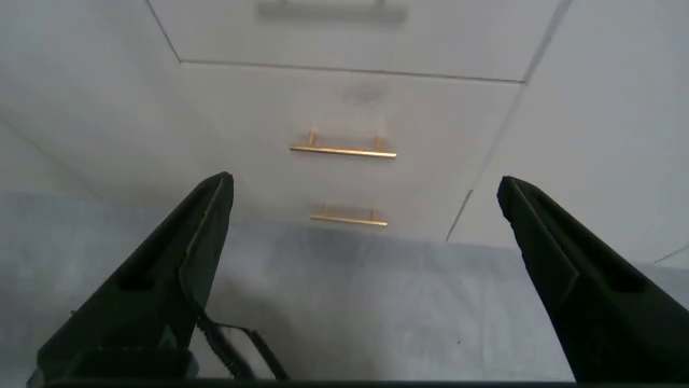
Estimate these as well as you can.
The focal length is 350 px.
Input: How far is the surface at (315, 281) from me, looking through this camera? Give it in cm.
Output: I'd estimate 82 cm.
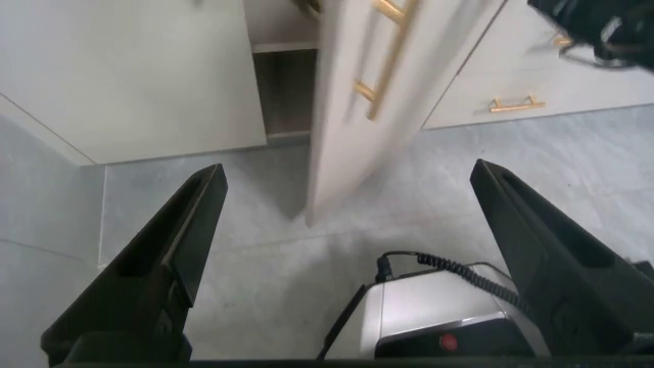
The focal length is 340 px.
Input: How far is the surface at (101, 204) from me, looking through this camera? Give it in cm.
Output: I'd estimate 83 cm.
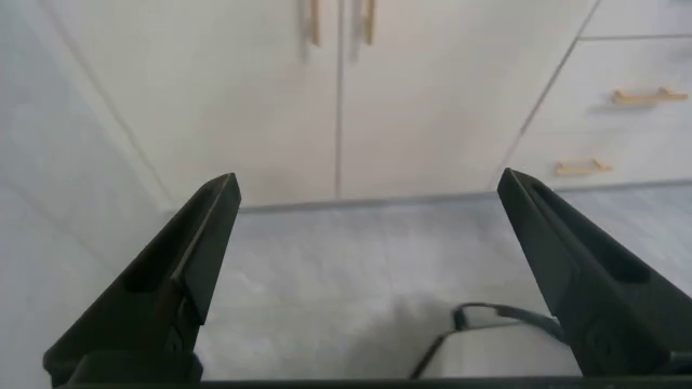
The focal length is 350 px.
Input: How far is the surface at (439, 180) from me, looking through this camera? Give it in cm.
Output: I'd estimate 88 cm.
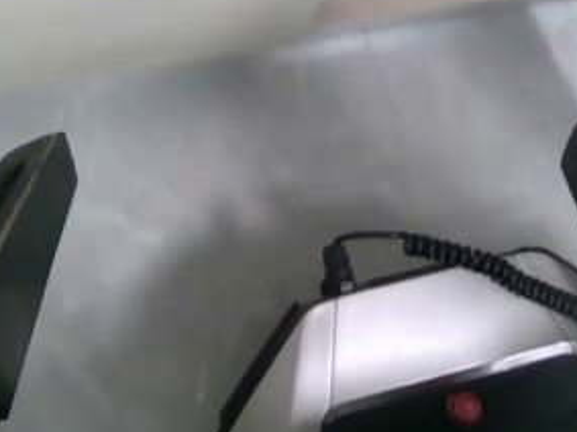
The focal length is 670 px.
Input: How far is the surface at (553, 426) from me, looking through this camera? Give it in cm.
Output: I'd estimate 59 cm.
